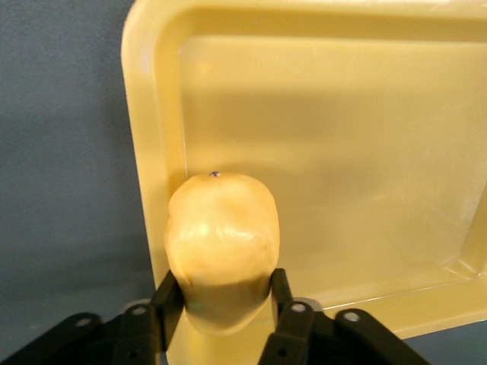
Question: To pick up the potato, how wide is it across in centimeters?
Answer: 5.4

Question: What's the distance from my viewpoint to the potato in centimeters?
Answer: 13.0

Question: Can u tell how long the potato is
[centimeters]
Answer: 8.2

